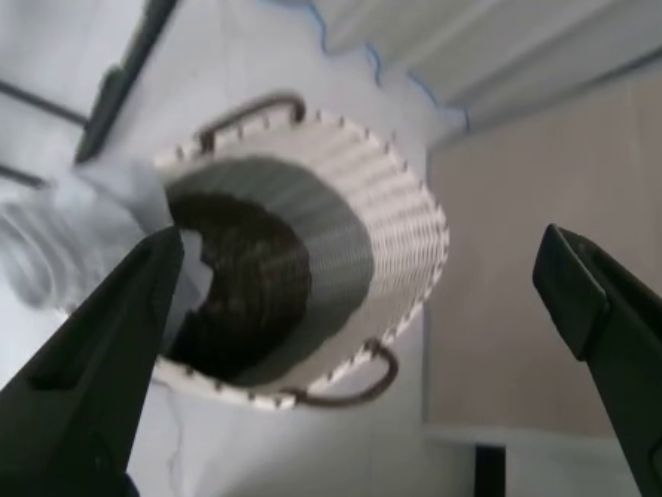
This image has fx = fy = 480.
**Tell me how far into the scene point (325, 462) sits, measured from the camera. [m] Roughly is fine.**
roughly 1.01 m

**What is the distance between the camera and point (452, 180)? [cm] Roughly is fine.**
roughly 129 cm

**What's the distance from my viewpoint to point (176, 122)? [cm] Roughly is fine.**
roughly 97 cm

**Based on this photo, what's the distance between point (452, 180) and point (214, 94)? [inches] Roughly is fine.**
roughly 25 in

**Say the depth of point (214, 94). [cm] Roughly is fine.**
roughly 104 cm

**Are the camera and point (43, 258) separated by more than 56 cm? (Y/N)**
N

